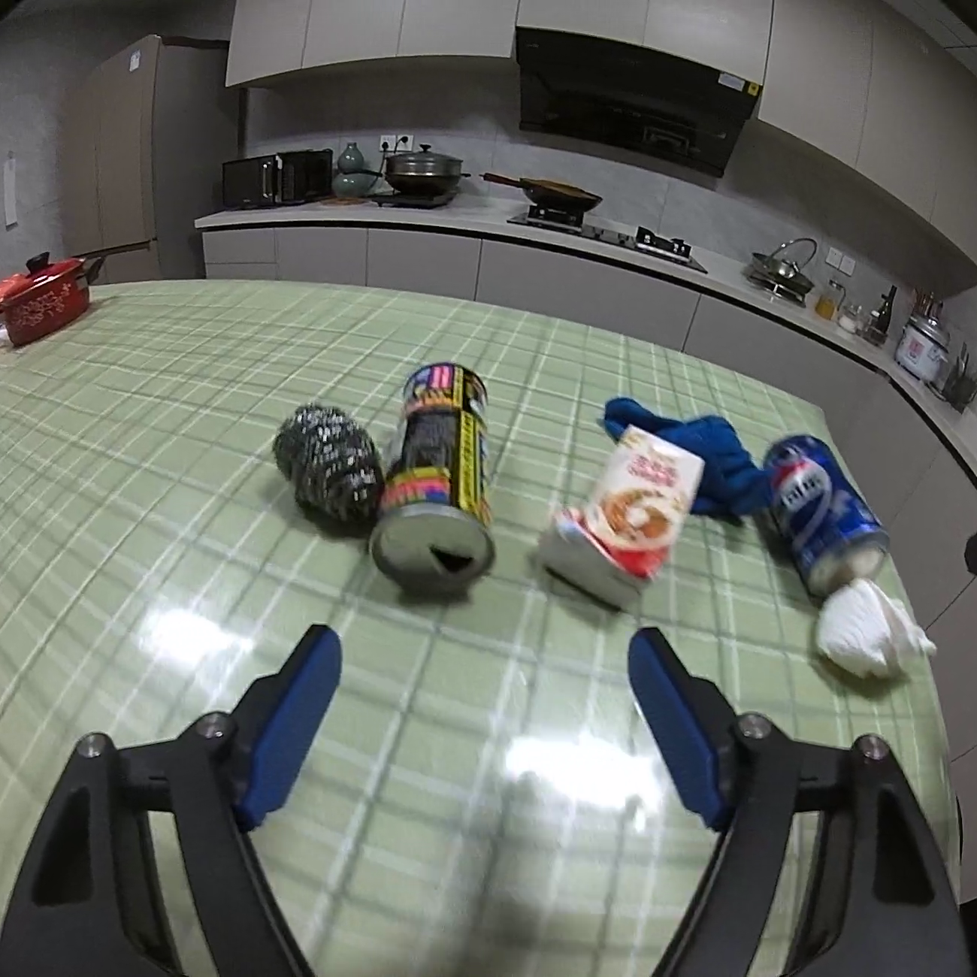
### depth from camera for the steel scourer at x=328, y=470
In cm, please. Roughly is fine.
The steel scourer at x=328, y=470 sits 21 centimetres from the camera.

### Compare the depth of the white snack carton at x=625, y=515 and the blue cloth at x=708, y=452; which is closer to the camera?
Between the white snack carton at x=625, y=515 and the blue cloth at x=708, y=452, the one more in the foreground is the white snack carton.

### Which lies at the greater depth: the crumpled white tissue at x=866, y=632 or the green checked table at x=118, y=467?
Between the crumpled white tissue at x=866, y=632 and the green checked table at x=118, y=467, the more distant from the lens is the green checked table.

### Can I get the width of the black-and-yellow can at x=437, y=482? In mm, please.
Width-wise, the black-and-yellow can at x=437, y=482 comes in at 43 millimetres.

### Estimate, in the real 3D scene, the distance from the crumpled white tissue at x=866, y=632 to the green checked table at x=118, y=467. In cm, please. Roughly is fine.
Measured in 3D, the distance from the crumpled white tissue at x=866, y=632 to the green checked table at x=118, y=467 is 46 centimetres.

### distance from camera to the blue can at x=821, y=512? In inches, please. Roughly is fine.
Looking through the camera, the blue can at x=821, y=512 is about 9 inches away.

